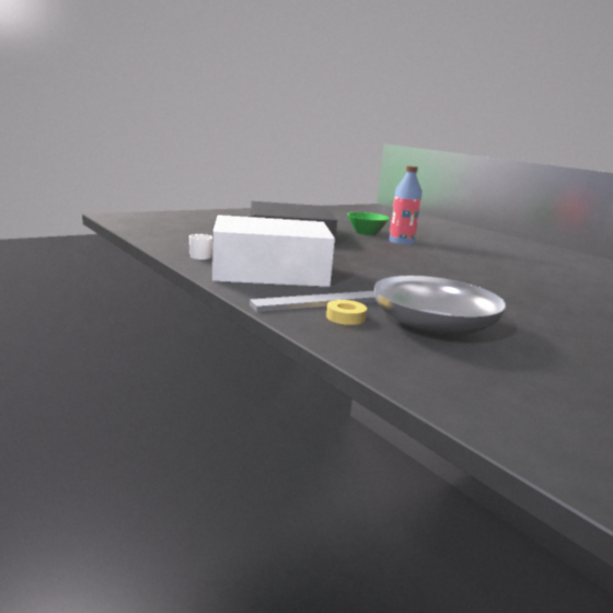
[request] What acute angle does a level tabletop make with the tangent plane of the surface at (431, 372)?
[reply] around 0 deg
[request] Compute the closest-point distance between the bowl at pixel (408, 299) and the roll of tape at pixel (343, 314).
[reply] around 2 cm
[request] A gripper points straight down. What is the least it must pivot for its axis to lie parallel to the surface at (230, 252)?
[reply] around 0 deg
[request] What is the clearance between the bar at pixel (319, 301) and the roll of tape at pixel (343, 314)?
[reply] around 3 cm
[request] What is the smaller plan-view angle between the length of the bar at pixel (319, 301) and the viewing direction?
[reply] around 63 deg
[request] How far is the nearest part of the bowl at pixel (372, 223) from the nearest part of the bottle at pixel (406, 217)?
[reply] around 2 cm
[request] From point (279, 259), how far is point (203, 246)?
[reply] around 21 cm
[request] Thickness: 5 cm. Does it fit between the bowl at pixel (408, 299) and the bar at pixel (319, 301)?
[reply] nope
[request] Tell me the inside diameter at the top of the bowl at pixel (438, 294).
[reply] around 20 cm
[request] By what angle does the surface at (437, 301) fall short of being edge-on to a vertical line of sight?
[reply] around 61 deg
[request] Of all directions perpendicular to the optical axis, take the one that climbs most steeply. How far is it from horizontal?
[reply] around 71 deg
